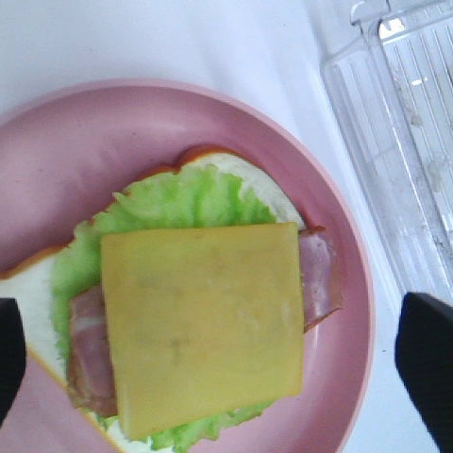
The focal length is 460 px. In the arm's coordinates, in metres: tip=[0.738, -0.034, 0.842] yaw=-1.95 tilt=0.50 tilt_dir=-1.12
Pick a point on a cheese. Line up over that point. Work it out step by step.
Cheese: at (205, 301)
Where the gripper would land: (149, 285)
Gap right in the picture: about 0.022 m
Gap up in the picture: about -0.007 m
Picture right, in the arm's axes = (cos(yaw), sin(yaw)) = (cos(-1.95), sin(-1.95)) = (-0.370, -0.929)
Picture up, in the arm's axes = (-sin(yaw), cos(yaw)) = (0.929, -0.370)
Move = gap right * picture right + gap up * picture up = 0.022 * (-0.370, -0.929) + (-0.007) * (0.929, -0.370) = (-0.015, -0.018) m
New position = tip + move = (0.738, -0.034) + (-0.015, -0.018) = (0.723, -0.052) m
Length of the move = sqrt((-0.015)^2 + (-0.018)^2) = 0.023 m
Lined up before moving (within 0.02 m)? 0.023 >= 0.02, so no
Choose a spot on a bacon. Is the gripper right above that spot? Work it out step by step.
Bacon: at (92, 391)
Where the gripper would land: (149, 285)
Gap right in the picture: about -0.020 m
Gap up in the picture: about -0.040 m
Picture right, in the arm's axes = (cos(yaw), sin(yaw)) = (cos(-1.95), sin(-1.95)) = (-0.370, -0.929)
Picture up, in the arm's axes = (-sin(yaw), cos(yaw)) = (0.929, -0.370)
Move = gap right * picture right + gap up * picture up = -0.020 * (-0.370, -0.929) + (-0.040) * (0.929, -0.370) = (-0.030, 0.033) m
New position = tip + move = (0.738, -0.034) + (-0.030, 0.033) = (0.708, -0.001) m
Length of the move = sqrt((-0.030)^2 + 0.033^2) = 0.045 m
Lined up (within 0.02 m)? 0.045 >= 0.02, so no
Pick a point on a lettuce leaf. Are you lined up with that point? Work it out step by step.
Lettuce leaf: at (192, 197)
Where the gripper would land: (149, 285)
Gap right in the picture: about 0.021 m
Gap up in the picture: about 0.034 m
Picture right, in the arm's axes = (cos(yaw), sin(yaw)) = (cos(-1.95), sin(-1.95)) = (-0.370, -0.929)
Picture up, in the arm's axes = (-sin(yaw), cos(yaw)) = (0.929, -0.370)
Move = gap right * picture right + gap up * picture up = 0.021 * (-0.370, -0.929) + 0.034 * (0.929, -0.370) = (0.024, -0.032) m
New position = tip + move = (0.738, -0.034) + (0.024, -0.032) = (0.762, -0.066) m
Length of the move = sqrt(0.024^2 + (-0.032)^2) = 0.040 m
Lined up (within 0.02 m)? 0.040 >= 0.02, so no
